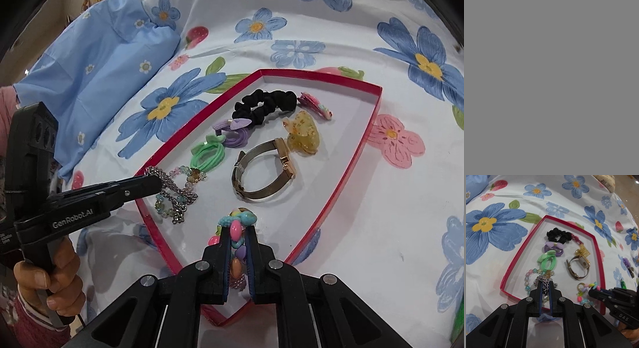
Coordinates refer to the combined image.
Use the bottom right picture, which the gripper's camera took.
- depth of the black scrunchie @ [558, 235]: 0.233 m
- depth of the red-rimmed white tray @ [522, 249]: 0.163 m
- depth of the metal watch @ [576, 268]: 0.204 m
- depth of point [595, 241]: 0.280 m
- depth of point [494, 236]: 0.160 m
- depth of point [597, 258]: 0.238 m
- depth excess of point [480, 262] over point [503, 305]: 0.054 m
